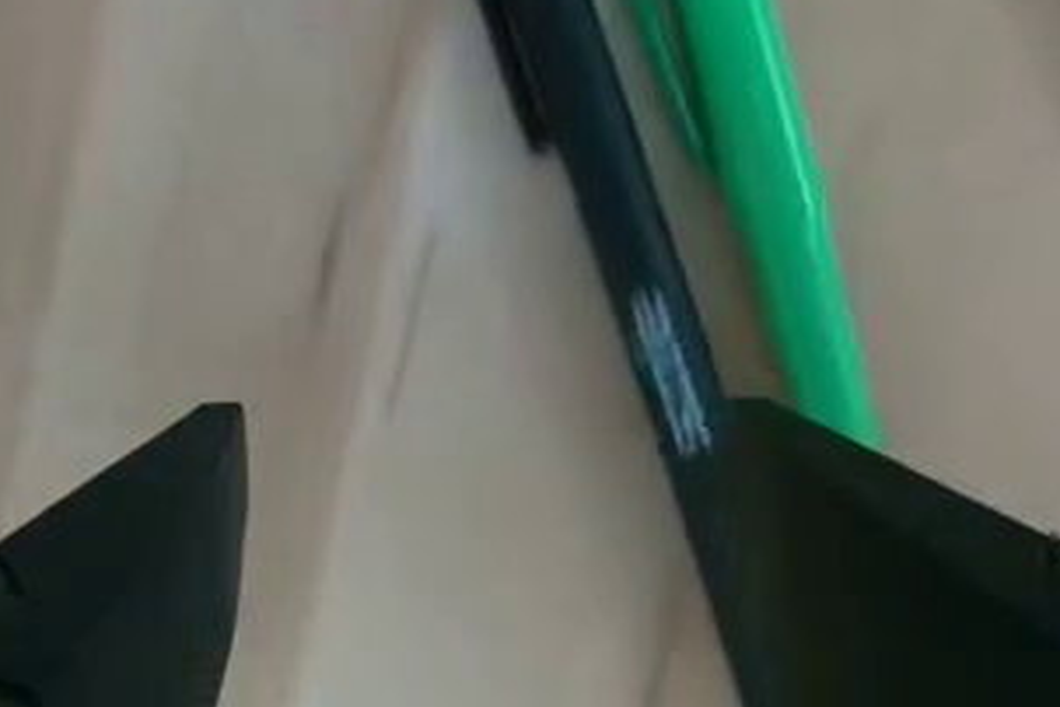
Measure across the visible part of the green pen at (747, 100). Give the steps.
True span ≈ 1.6 cm
Endpoints: (669, 122), (794, 88)
Span in the image = √((794 - 669)² + (122 - 88)²) = 130 px
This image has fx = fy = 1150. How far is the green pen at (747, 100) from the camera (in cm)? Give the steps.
Depth = focal length × true span / span in the image = 1150 × 1.6 / 130 = 14.2 cm
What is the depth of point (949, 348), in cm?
14.8
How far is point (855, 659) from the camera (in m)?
0.082
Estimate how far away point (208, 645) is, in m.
0.088
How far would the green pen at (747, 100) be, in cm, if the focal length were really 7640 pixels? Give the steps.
Depth = focal length × true span / span in the image = 7640 × 1.6 / 130 = 94.0 cm
